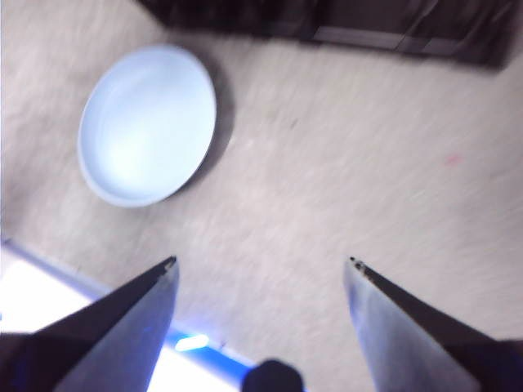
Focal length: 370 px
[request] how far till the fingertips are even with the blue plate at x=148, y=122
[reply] ~36.5cm
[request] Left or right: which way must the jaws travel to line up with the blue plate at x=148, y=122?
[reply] left
